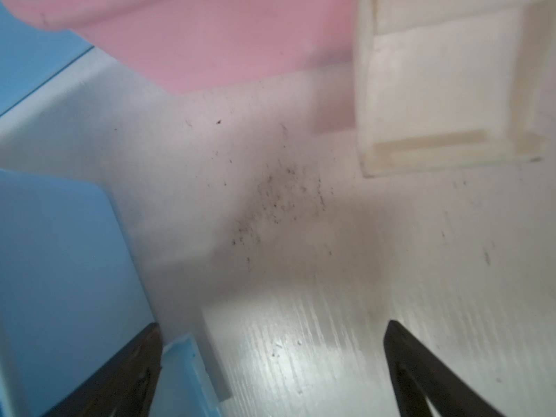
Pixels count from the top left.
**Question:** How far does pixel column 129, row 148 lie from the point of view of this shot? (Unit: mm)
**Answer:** 138 millimeters

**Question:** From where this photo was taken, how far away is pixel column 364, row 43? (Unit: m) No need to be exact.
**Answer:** 0.07 meters

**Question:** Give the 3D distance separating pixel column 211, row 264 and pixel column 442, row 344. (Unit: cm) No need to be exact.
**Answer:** 12 centimeters

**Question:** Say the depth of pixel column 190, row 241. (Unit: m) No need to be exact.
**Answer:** 0.13 meters

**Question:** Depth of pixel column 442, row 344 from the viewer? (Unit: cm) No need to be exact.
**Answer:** 12 centimeters

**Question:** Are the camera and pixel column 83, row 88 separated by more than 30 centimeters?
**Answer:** no

